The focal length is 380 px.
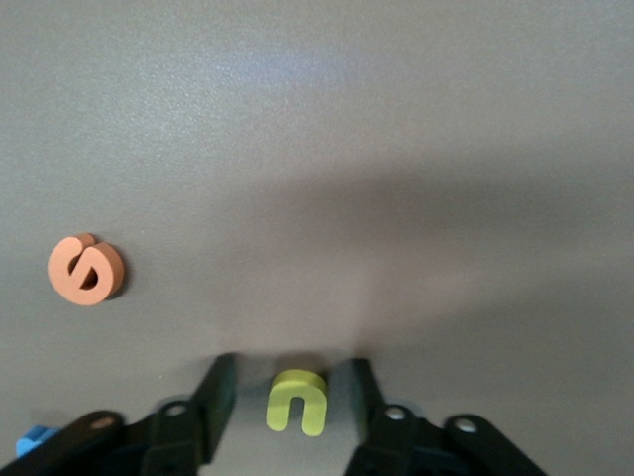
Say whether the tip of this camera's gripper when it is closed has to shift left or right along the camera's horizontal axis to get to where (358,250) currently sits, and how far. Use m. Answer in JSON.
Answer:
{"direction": "right", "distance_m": 0.025}

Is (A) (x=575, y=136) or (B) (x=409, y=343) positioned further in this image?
(B) (x=409, y=343)

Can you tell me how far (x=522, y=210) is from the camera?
136mm

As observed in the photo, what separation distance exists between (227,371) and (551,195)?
5.35 inches

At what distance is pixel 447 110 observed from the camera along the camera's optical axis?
13.0 centimetres

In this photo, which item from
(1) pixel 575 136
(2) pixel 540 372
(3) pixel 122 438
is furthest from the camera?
(2) pixel 540 372

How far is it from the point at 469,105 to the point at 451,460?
0.357 ft

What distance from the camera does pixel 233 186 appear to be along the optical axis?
0.141 metres

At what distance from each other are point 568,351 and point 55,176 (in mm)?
207

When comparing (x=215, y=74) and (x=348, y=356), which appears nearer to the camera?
(x=215, y=74)

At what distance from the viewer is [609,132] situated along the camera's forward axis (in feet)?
0.419

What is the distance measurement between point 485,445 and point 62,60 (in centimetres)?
18.2

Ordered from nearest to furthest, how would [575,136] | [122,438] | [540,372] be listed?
[122,438], [575,136], [540,372]

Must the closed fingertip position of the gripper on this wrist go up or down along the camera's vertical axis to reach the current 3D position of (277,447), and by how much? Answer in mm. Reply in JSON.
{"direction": "down", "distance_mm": 30}

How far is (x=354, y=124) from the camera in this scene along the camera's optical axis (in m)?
0.133

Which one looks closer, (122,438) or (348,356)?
(122,438)

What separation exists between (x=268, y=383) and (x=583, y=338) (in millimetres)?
124

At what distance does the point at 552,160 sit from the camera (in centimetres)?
13.1

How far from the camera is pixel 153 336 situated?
156mm

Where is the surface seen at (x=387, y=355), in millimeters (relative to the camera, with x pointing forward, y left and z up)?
(152, -27, -46)

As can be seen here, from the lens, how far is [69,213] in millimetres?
147

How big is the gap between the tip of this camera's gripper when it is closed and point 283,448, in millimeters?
31

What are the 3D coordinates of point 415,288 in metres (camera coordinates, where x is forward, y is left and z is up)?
(0.145, -0.036, -0.018)

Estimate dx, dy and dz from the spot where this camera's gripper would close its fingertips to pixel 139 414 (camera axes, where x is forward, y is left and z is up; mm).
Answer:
(2, 68, -16)

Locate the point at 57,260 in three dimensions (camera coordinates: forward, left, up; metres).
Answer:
(0.142, 0.098, -0.008)

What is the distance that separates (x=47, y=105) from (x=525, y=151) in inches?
6.75

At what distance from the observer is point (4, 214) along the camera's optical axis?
14.9cm
